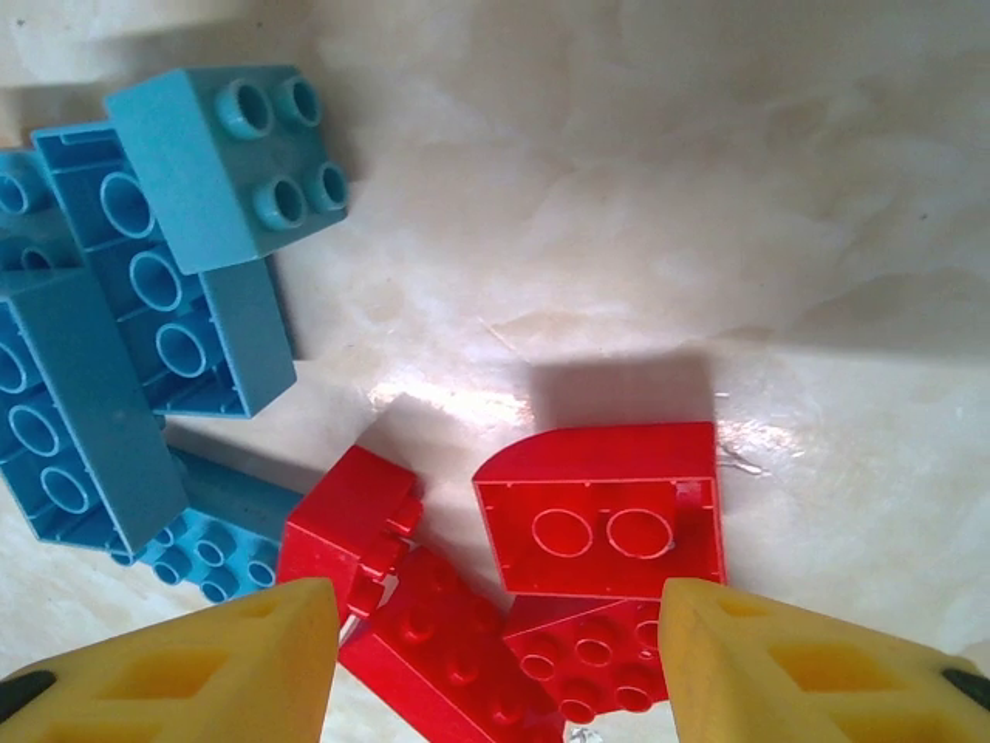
Sliding the light blue lego located at (204, 336) straight sideways out of the frame, which way is the longer trip, left or right?
=> Right
From the camera's view, if a tape measure were pulled out from the light blue lego located at (204, 336) to reach the gripper, which way would it extend, left or right?
=> Right
